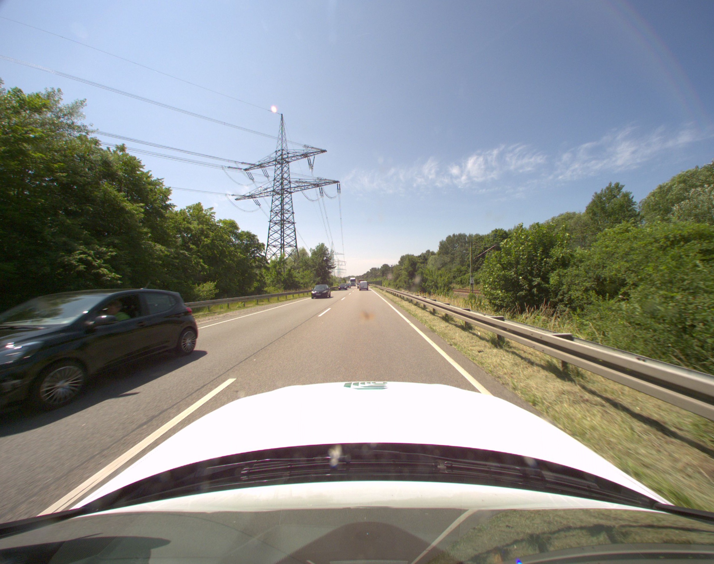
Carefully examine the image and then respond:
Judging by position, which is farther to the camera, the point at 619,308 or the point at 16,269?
the point at 16,269

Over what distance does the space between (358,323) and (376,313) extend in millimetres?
2958

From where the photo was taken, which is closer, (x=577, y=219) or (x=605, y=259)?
(x=605, y=259)

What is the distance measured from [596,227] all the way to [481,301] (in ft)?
154

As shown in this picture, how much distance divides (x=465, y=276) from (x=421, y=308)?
6870 cm

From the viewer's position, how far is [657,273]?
18.7 ft

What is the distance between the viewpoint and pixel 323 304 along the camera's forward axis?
64.0ft

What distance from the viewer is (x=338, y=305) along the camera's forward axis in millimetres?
17731

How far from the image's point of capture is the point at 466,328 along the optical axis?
25.8 feet

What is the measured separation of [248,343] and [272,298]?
22748 millimetres

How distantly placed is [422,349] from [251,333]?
5.18 m

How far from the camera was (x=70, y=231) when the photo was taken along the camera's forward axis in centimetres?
1236

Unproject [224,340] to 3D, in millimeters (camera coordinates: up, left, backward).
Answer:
(-1632, 3798, -7389)

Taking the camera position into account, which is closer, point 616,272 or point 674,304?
point 674,304

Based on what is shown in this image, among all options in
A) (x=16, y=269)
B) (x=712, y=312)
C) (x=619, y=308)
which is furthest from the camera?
(x=16, y=269)

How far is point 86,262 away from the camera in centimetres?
1190

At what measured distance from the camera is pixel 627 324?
4.67 metres

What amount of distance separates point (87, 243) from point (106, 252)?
0.98 m

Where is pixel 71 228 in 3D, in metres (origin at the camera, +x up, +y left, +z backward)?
(2.37, 13.42, -12.34)

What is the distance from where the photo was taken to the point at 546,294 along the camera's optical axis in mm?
11049

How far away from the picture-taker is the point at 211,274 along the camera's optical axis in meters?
25.5

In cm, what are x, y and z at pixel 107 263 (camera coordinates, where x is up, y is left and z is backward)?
(81, 1249, -1309)

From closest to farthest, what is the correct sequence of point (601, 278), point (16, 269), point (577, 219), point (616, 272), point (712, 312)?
point (712, 312), point (616, 272), point (601, 278), point (16, 269), point (577, 219)
